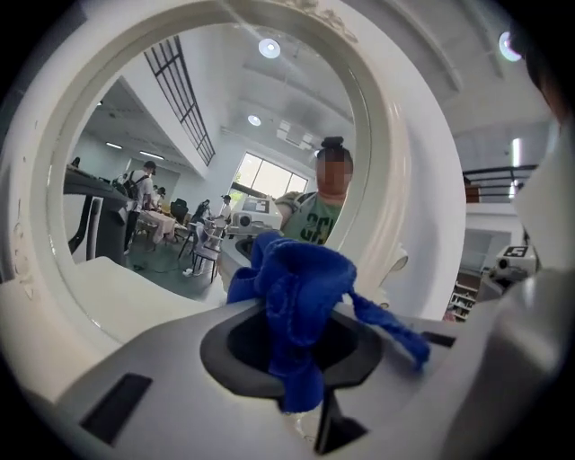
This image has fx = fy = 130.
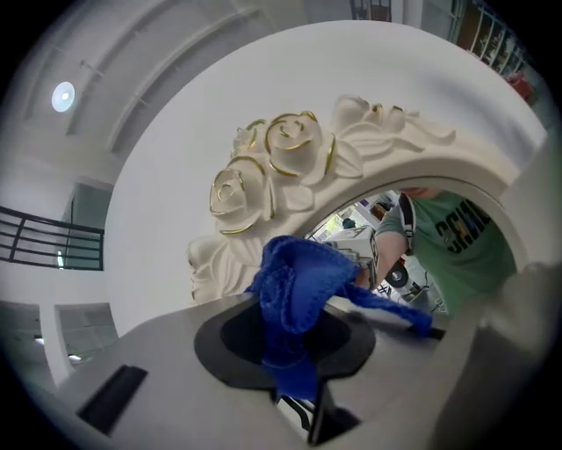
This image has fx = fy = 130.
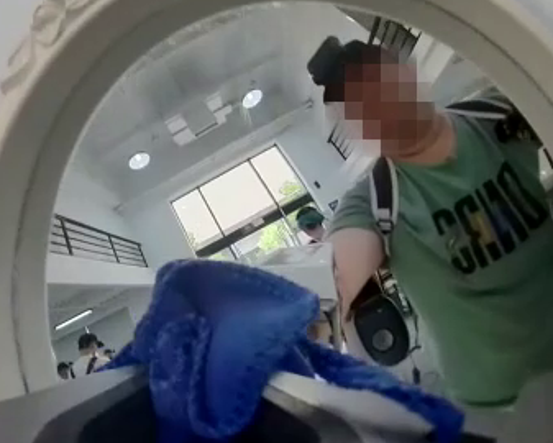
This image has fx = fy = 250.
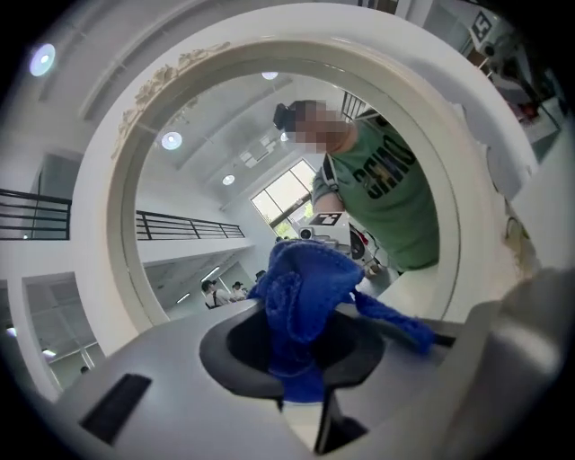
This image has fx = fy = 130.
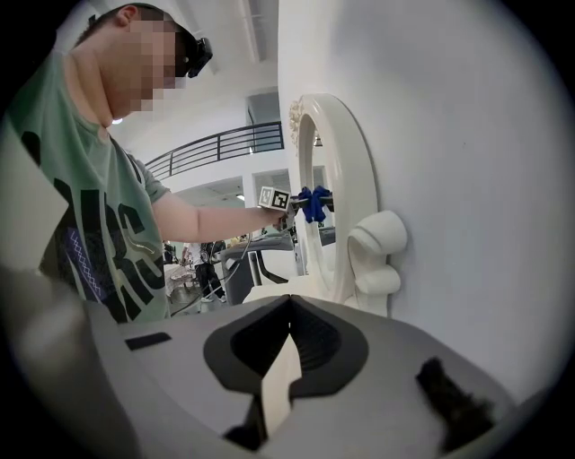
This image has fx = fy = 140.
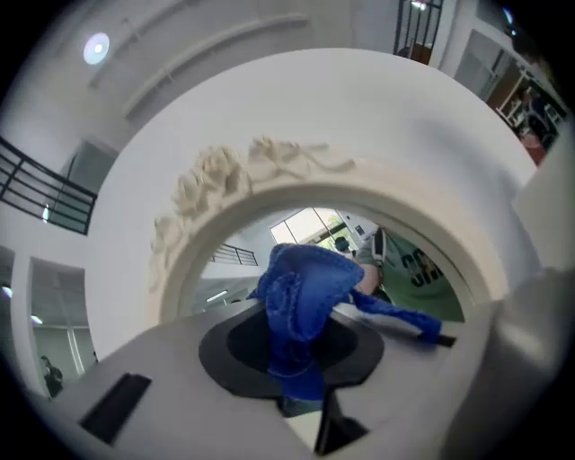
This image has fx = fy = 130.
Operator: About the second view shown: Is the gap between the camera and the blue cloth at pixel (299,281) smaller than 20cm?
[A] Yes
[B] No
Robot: [A]
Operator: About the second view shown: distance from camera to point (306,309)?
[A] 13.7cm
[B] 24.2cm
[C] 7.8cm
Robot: [C]
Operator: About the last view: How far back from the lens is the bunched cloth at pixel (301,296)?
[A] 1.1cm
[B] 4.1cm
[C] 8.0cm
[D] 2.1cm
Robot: [C]
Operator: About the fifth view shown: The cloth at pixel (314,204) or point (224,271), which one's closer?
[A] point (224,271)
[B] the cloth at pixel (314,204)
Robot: [B]
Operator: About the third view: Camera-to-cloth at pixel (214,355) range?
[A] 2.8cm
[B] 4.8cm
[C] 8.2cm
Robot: [C]
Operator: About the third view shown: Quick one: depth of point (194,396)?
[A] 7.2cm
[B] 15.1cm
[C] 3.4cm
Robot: [A]
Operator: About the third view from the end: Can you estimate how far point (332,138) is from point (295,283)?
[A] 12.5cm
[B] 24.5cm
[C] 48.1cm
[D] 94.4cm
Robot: [C]
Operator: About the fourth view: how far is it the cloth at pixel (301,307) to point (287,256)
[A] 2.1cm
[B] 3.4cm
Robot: [B]
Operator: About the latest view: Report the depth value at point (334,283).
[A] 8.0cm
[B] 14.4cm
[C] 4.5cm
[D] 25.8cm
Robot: [A]
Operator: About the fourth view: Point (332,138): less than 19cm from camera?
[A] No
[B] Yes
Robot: [A]
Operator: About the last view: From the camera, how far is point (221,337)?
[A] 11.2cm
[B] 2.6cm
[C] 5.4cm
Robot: [C]
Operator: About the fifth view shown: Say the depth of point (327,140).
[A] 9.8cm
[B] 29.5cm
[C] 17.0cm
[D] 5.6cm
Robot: [C]
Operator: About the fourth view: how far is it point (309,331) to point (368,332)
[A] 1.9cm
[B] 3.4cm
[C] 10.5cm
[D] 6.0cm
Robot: [B]
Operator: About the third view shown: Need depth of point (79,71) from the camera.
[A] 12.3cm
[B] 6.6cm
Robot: [A]
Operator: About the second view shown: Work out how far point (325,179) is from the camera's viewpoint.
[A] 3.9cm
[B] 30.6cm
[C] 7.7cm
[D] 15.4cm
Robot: [C]
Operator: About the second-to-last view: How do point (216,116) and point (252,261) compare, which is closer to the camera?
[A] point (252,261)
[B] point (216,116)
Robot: [A]
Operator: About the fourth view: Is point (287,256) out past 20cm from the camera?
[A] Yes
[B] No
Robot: [B]
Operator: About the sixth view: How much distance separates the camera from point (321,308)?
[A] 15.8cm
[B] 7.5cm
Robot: [B]
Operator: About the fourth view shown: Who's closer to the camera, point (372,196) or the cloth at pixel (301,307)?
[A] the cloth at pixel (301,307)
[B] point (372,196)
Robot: [A]
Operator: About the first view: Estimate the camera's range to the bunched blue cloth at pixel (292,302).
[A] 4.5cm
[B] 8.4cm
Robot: [B]
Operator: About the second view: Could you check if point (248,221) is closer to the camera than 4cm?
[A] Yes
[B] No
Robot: [B]
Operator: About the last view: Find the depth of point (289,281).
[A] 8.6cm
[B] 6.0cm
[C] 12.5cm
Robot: [A]
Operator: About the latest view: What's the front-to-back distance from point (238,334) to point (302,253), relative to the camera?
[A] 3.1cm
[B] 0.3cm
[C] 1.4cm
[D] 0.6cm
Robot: [A]
